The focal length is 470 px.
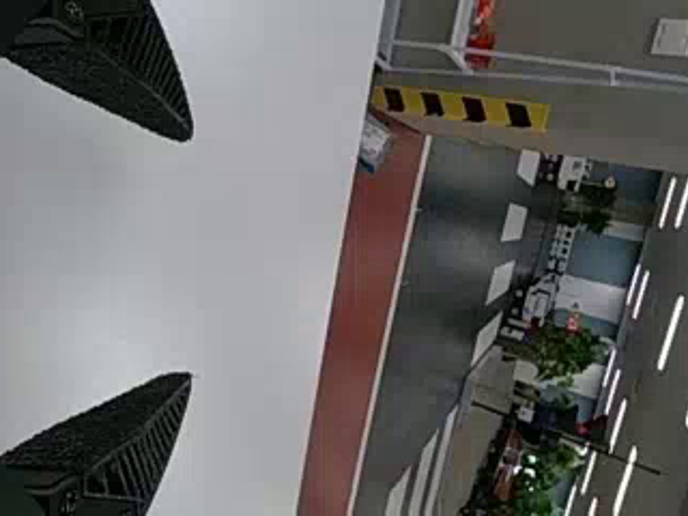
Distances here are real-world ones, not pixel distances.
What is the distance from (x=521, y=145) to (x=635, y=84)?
2.976 ft

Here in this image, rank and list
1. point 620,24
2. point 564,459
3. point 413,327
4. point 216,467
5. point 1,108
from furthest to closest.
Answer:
point 564,459
point 413,327
point 620,24
point 216,467
point 1,108

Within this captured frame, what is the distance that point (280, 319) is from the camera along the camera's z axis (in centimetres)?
46.9

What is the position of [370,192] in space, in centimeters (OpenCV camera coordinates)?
(14.7, -34.8, 247.1)

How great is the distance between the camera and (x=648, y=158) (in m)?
2.015

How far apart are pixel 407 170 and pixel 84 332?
8.757 ft

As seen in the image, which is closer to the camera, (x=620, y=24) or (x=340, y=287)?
(x=620, y=24)

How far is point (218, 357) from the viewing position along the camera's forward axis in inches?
15.84

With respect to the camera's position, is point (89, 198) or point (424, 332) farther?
point (424, 332)

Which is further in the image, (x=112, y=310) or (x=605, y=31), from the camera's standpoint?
(x=605, y=31)

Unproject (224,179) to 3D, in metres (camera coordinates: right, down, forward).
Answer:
(-0.089, -0.059, 0.358)

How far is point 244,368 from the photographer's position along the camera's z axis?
1.436 feet

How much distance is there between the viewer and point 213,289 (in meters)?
0.377

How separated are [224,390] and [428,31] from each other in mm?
1985

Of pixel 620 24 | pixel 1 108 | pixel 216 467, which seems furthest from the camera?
pixel 620 24

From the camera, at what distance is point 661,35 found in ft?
5.197

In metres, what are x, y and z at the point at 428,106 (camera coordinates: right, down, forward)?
(0.382, -0.679, 2.058)

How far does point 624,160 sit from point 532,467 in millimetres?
10304

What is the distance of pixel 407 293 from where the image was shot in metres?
3.381

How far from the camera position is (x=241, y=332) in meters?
0.420

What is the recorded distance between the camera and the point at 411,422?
434.9cm

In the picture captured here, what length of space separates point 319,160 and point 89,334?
0.254m

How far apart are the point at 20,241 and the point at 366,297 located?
254.0cm
